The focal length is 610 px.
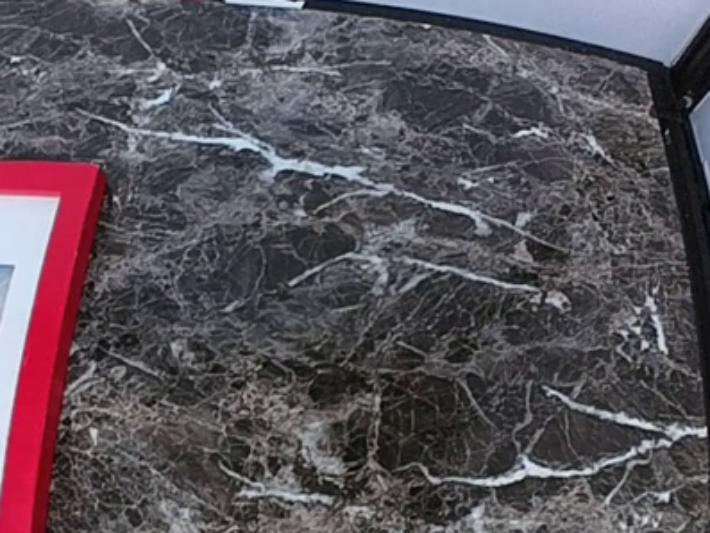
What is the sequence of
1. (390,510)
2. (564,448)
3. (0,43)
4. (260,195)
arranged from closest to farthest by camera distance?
(390,510)
(564,448)
(260,195)
(0,43)

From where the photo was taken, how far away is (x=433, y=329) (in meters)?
0.339

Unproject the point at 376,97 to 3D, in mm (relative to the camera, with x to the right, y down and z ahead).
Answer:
(15, -114, 404)

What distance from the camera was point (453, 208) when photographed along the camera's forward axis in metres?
0.375

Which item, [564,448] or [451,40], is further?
[451,40]

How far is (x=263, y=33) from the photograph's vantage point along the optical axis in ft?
1.373

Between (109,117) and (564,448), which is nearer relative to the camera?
(564,448)

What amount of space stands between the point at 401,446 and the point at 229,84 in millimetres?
257

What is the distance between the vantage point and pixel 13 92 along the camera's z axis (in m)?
0.380

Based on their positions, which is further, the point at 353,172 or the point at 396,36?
the point at 396,36

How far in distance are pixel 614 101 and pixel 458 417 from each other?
0.278 metres

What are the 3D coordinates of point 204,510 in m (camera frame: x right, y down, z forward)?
(-0.076, 0.122, 0.285)

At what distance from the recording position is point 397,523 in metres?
0.293

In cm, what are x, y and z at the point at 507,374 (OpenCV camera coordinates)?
(8.5, 6.0, 33.3)

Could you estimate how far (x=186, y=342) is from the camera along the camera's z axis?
32.1cm

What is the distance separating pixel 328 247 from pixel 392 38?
0.180m

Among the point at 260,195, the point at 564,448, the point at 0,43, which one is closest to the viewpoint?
the point at 564,448

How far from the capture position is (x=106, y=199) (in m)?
0.352

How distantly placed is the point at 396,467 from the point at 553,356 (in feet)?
0.370

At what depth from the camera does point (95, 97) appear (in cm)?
38.3

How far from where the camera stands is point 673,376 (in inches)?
13.52

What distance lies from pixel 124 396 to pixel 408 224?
0.625ft

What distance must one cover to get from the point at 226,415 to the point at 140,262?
0.103 metres
